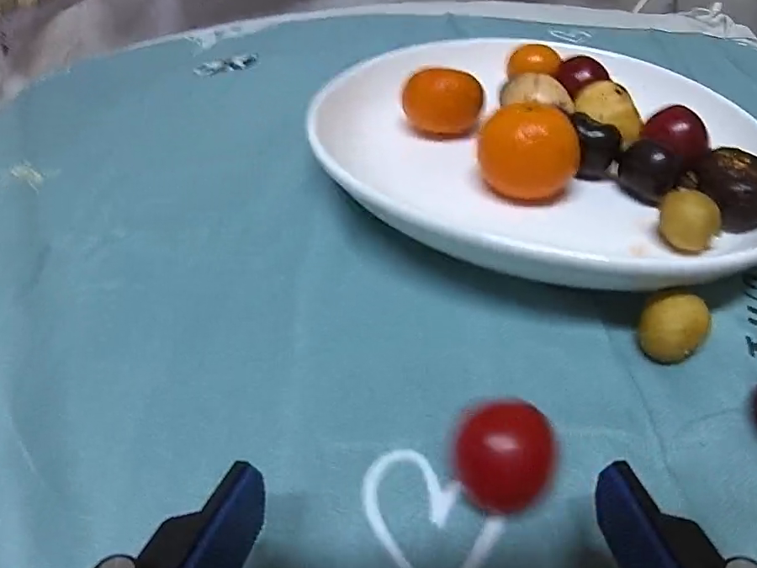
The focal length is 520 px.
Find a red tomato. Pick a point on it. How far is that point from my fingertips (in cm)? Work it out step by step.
Where the fingertips would meet: pixel (427, 464), depth ≈ 13.1 cm
Red tomato: pixel (505, 442), depth ≈ 12.4 cm
Ahead = object depth - fingertip depth = 12.4 - 13.1 = -0.7 cm
Right of the fingertips ≈ 1.9 cm
Down from the fingertips ≈ -0.7 cm
Total distance = √(ahead² + right² + down²) = √((-0.7)² + 1.9² + (-0.7)²) = 2.1 cm
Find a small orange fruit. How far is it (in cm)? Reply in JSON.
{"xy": [529, 58], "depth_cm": 28.6}
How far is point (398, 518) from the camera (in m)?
0.13
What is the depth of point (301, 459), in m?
0.14
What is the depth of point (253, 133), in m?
0.28
